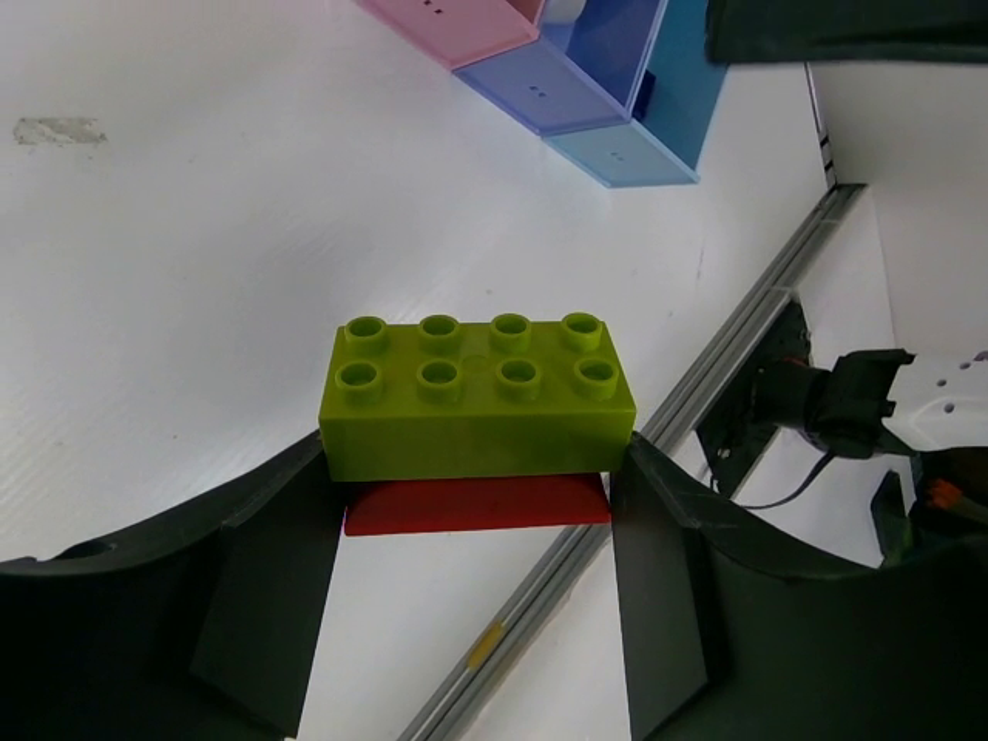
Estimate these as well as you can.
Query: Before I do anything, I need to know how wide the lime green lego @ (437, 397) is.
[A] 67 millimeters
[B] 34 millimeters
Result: B
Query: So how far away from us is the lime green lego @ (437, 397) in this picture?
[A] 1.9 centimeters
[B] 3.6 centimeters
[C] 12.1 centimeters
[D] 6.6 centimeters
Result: C
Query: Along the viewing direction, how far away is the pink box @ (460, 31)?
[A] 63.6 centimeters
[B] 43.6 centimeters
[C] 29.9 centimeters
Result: C
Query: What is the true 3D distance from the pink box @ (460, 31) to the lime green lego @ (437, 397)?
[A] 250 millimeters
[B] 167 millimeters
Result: A
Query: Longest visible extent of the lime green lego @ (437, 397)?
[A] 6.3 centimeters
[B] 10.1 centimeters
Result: A
